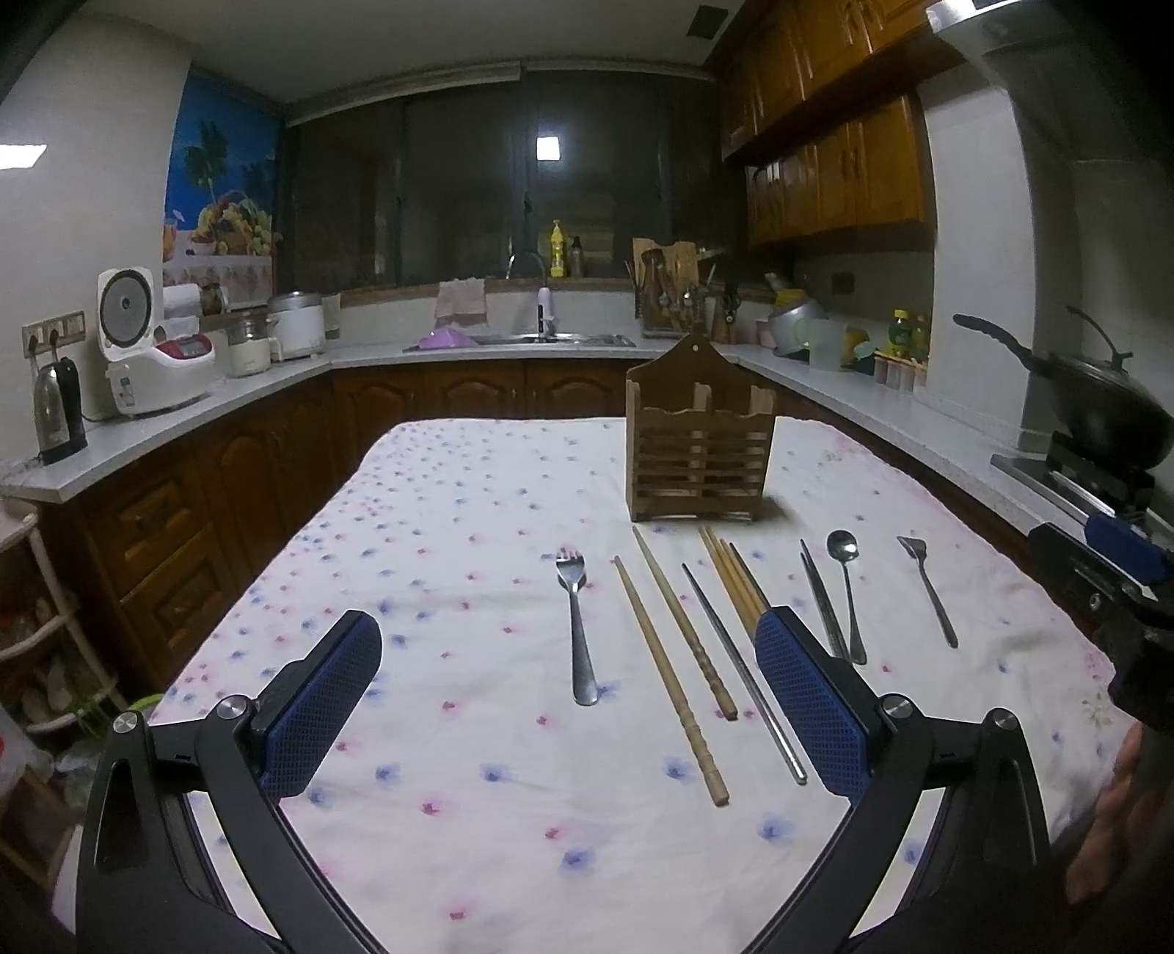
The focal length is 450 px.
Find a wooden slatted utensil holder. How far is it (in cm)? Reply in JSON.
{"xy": [698, 456], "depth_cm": 43.0}
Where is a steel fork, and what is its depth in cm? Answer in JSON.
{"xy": [579, 622], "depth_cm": 31.3}
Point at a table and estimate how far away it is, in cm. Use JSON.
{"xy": [439, 515], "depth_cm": 46.0}
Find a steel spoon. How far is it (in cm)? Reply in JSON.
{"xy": [846, 585], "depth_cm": 33.4}
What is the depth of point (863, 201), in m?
0.889
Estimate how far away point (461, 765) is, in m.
0.200
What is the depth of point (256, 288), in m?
1.721
